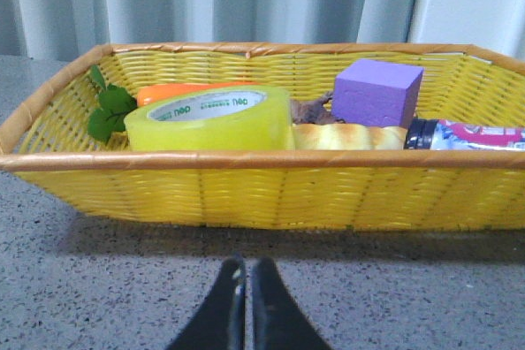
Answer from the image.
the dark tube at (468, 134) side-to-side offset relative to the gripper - Right: 14.9 cm.
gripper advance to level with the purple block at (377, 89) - 26.0 cm.
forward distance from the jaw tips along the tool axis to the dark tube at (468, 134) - 17.9 cm.
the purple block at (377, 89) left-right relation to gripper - Right.
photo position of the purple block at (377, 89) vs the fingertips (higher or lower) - Higher.
